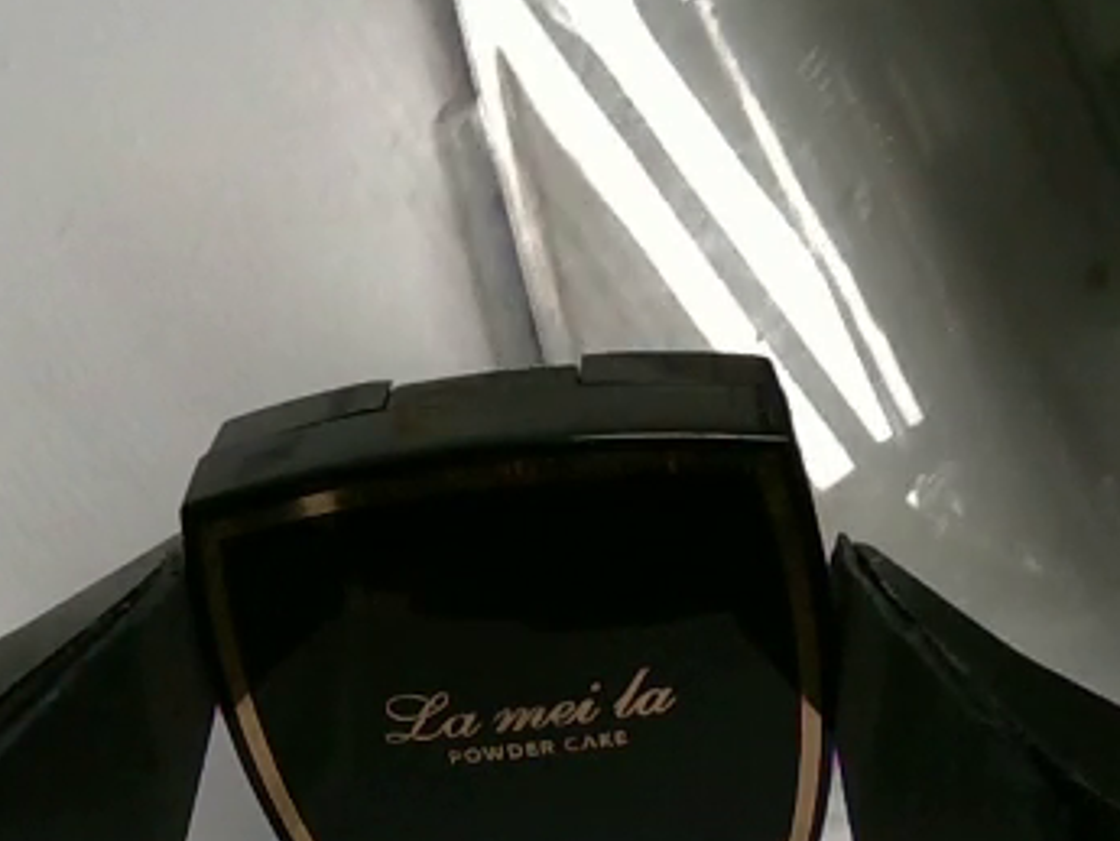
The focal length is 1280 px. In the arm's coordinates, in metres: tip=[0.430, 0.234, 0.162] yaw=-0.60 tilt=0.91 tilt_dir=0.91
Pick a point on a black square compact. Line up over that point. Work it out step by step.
Black square compact: at (511, 605)
Spot straight below the gripper: (528, 570)
Gap right in the picture ≈ -0.003 m
Gap up in the picture ≈ -0.003 m
Picture right, in the arm's axes = (cos(yaw), sin(yaw)) = (cos(-0.60), sin(-0.60)) = (0.825, -0.565)
Picture up, in the arm's axes = (-sin(yaw), cos(yaw)) = (0.565, 0.825)
Move = gap right * picture right + gap up * picture up = -0.003 * (0.825, -0.565) + (-0.003) * (0.565, 0.825) = (-0.004, -0.001) m
New position = tip + move = (0.430, 0.234) + (-0.004, -0.001) = (0.426, 0.233) m
Distance to move = sqrt((-0.004)^2 + (-0.001)^2) = 0.004 m
Lined up to begin with (within 0.02 m)? 0.004 < 0.02, so yes
